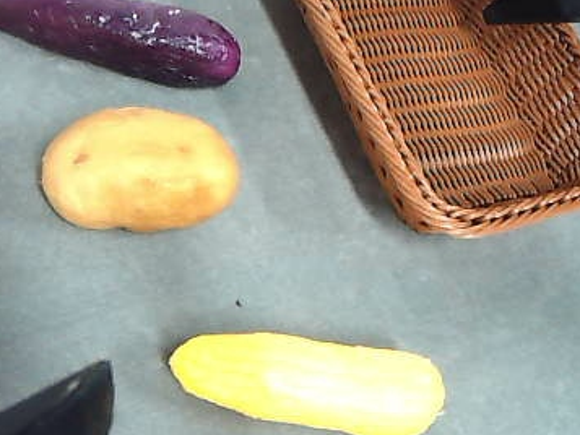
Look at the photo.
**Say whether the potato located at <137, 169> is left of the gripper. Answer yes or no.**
yes

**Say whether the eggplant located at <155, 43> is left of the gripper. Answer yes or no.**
yes

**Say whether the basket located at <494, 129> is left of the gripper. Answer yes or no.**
no

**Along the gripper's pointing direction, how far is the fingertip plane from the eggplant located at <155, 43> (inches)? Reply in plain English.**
The gripper's remaining advance to be level with the eggplant located at <155, 43> is 12.4 inches.

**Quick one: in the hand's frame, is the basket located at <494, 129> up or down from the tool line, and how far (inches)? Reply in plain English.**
The up/down move of the end effector in its own frame that lines it up with the basket located at <494, 129> is 1.7 inches down.

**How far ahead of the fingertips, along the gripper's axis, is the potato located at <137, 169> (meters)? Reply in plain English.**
The gripper's remaining advance to be level with the potato located at <137, 169> is 0.224 meters.

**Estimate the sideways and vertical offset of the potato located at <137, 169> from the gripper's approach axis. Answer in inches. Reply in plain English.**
To center the potato located at <137, 169> on the tool axis, the gripper moves 4.3 inches left and 0.9 inches down.

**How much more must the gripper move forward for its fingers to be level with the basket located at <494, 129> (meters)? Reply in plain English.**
In the gripper's forward direction, the gap from the tips to the basket located at <494, 129> measures 0.403 meters.

